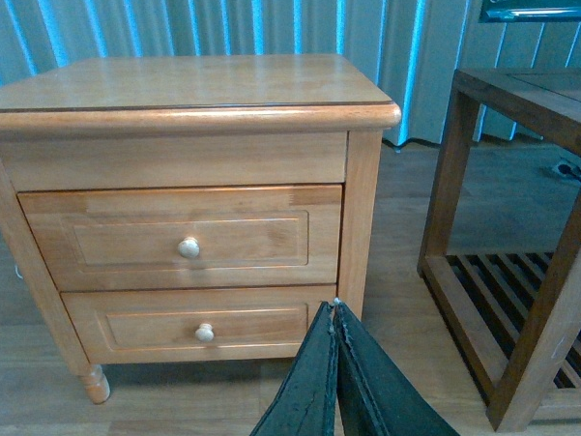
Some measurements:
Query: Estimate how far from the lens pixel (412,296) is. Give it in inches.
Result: Around 33.8 in
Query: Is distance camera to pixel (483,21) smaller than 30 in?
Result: Yes
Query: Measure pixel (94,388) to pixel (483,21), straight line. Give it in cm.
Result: Around 77.6 cm
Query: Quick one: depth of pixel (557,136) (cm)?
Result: Around 44.1 cm
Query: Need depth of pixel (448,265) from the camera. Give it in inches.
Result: Around 33.7 in
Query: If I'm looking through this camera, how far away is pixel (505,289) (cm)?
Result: Around 77.6 cm
